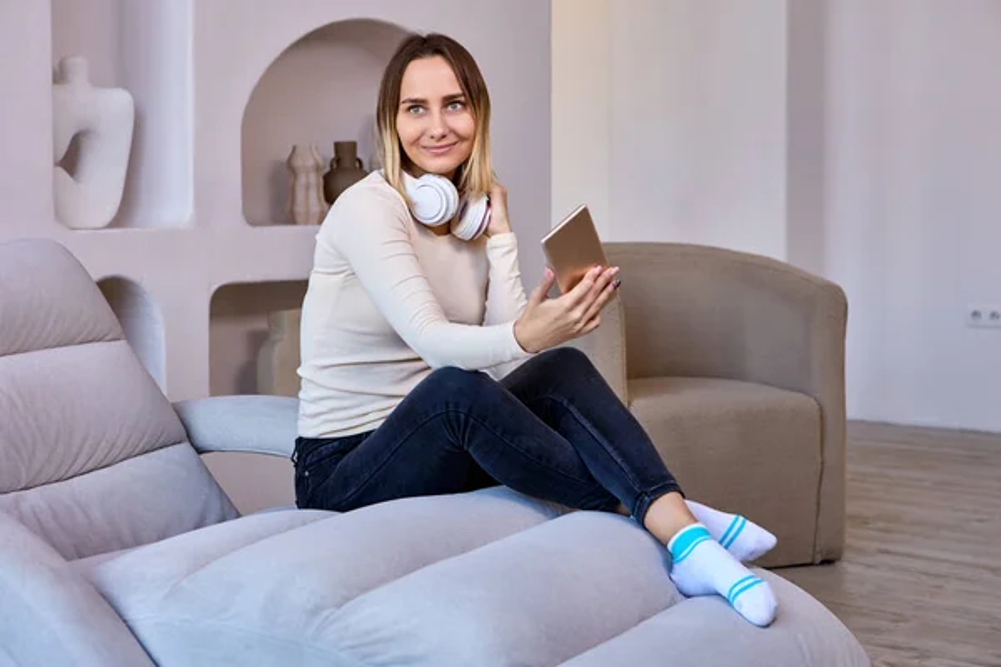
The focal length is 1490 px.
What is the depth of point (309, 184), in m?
4.074
